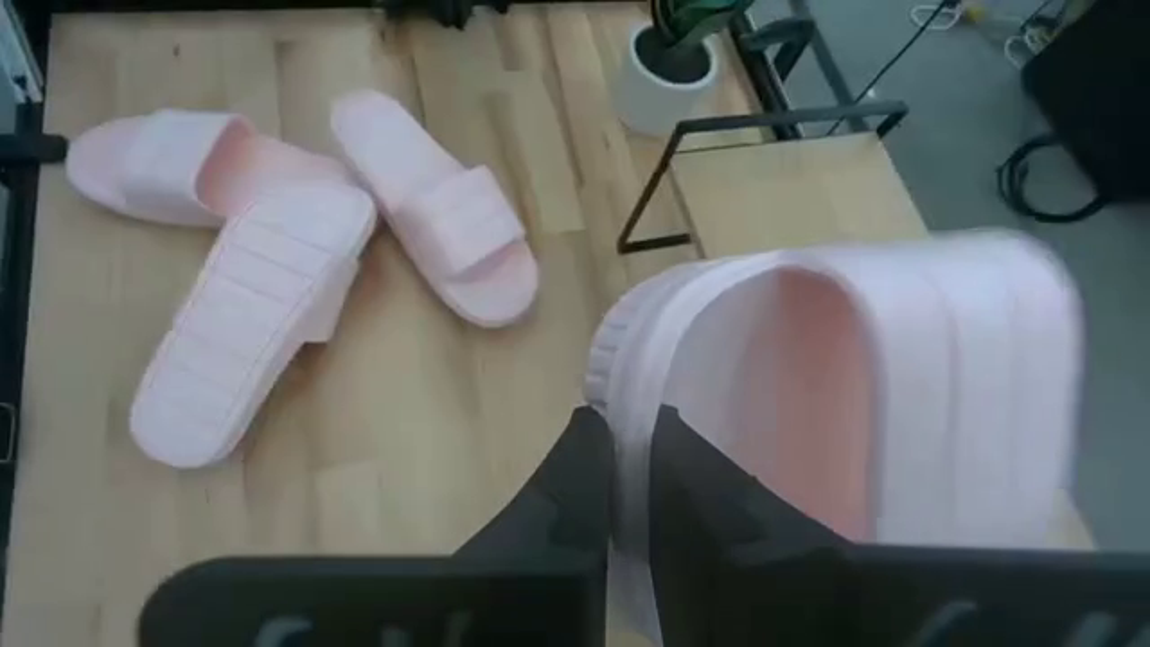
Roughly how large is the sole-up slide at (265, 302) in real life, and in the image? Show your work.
Physical size ≈ 24.2 cm
Edge pixels: (176, 466), (331, 182)
Size in the image = √((331 - 176)² + (466 - 182)²) = 324 px
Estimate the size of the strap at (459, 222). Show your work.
Physical size ≈ 9.0 cm
Edge pixels: (411, 250), (503, 198)
Size in the image = √((503 - 411)² + (250 - 198)²) = 106 px
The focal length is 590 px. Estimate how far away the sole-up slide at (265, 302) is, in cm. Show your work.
Depth = focal length · physical size / size in the image = 590 · 24.2 / 324 = 44.1 cm
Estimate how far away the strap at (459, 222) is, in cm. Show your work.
Depth = focal length · physical size / size in the image = 590 · 9.0 / 106 = 50.1 cm
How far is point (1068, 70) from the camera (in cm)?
202.3
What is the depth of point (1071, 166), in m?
2.015
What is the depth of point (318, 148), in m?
0.562
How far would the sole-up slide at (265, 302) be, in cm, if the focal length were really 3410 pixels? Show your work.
Depth = focal length · physical size / size in the image = 3410 · 24.2 / 324 = 254.7 cm
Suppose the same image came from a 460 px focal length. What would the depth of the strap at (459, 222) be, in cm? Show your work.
Depth = focal length · physical size / size in the image = 460 · 9.0 / 106 = 39.1 cm
